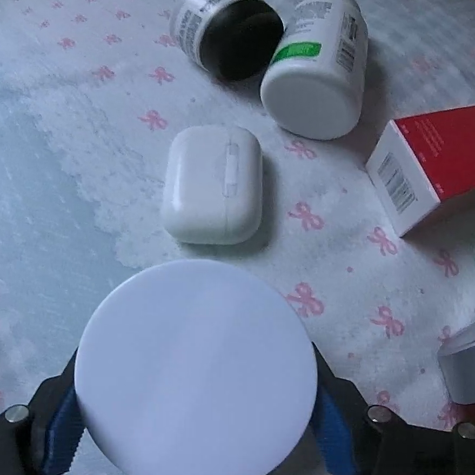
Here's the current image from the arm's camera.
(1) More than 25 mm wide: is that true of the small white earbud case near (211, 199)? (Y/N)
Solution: Y.
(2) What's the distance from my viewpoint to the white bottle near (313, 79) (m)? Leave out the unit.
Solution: 0.117
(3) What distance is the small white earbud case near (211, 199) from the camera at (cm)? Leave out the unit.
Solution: 13.1
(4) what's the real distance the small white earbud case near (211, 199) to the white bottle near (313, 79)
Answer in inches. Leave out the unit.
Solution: 2.6
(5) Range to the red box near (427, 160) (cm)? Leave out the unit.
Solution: 10.3
